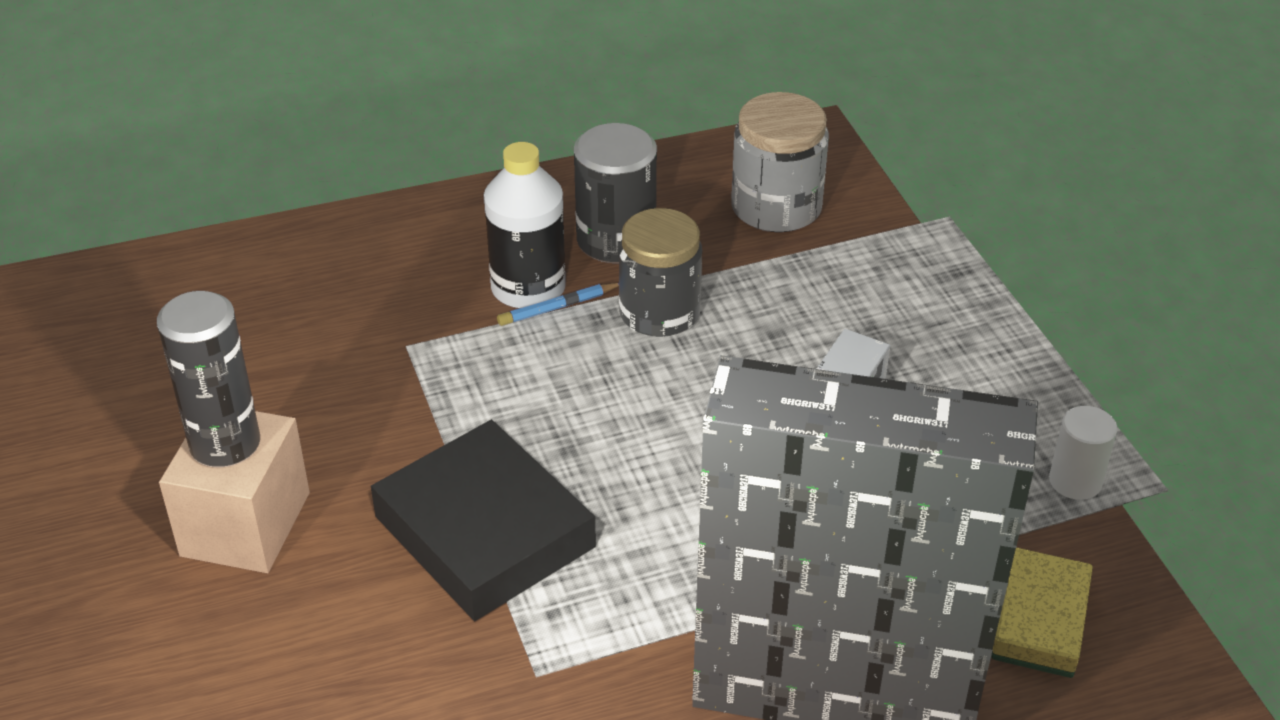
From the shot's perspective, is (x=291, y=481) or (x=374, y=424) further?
(x=374, y=424)

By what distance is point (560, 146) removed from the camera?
3.145m

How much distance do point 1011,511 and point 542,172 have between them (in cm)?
60.1

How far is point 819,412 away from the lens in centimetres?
102.9

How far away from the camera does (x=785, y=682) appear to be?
1180 millimetres

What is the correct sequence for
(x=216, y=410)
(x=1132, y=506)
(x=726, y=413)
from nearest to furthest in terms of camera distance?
(x=726, y=413) < (x=216, y=410) < (x=1132, y=506)

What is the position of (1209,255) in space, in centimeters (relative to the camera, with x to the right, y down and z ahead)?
(96.8, -17.8, 292.1)

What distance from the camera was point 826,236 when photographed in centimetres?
161.0

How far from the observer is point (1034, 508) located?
136.0 cm

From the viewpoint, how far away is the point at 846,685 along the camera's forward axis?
3.834ft

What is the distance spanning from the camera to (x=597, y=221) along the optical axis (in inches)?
60.90

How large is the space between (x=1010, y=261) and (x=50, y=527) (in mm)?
1928

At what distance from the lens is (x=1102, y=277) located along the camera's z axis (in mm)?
2878

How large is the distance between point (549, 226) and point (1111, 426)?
1.631ft

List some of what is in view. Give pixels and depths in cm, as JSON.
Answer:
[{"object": "can", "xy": [209, 378], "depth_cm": 120.9}, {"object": "jar", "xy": [660, 272], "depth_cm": 145.0}]

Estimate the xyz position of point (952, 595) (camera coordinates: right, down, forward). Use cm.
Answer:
(19.7, 14.9, 108.4)

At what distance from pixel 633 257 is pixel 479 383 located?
0.555ft

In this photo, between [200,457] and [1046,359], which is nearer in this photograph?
[200,457]
